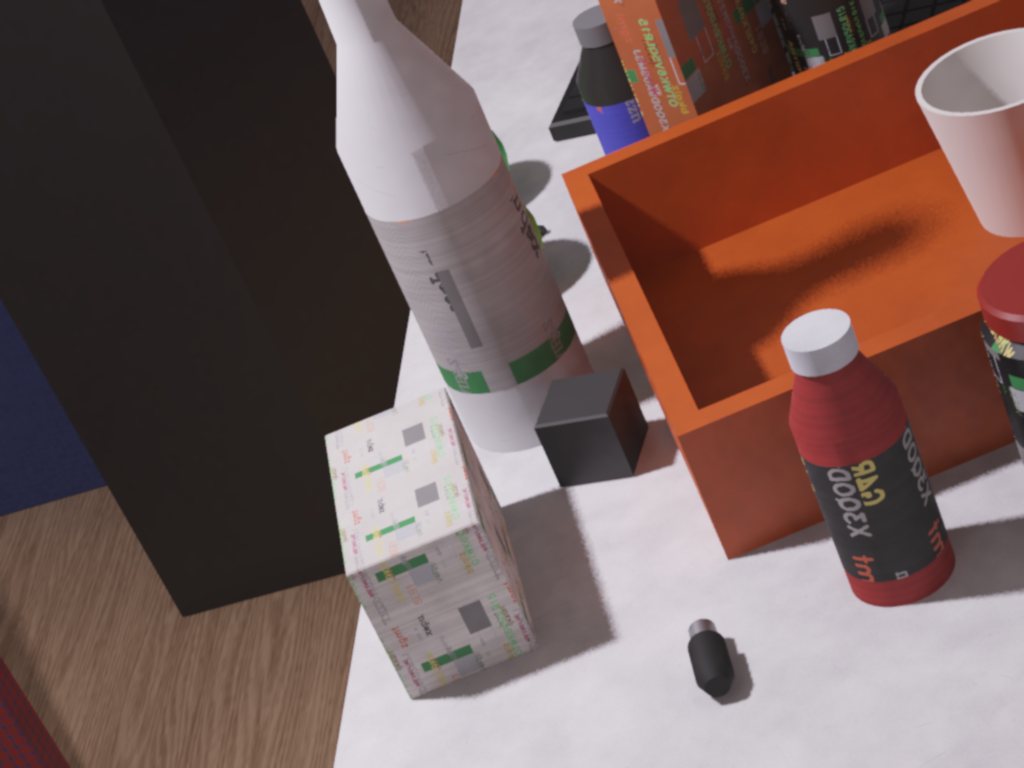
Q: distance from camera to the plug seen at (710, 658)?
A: 102.4 centimetres.
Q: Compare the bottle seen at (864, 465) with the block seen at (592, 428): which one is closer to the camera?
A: The bottle.
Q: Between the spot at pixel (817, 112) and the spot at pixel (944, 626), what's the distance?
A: 40.2 centimetres.
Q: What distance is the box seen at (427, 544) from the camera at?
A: 106.6 centimetres.
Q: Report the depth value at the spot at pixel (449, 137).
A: 115.8 centimetres.
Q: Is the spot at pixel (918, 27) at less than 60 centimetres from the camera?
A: No.
